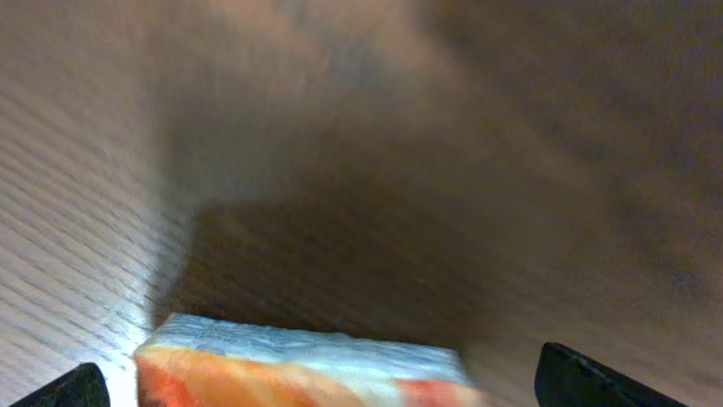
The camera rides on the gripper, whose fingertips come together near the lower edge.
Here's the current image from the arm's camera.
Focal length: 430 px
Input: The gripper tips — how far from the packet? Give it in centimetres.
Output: 1.2 cm.
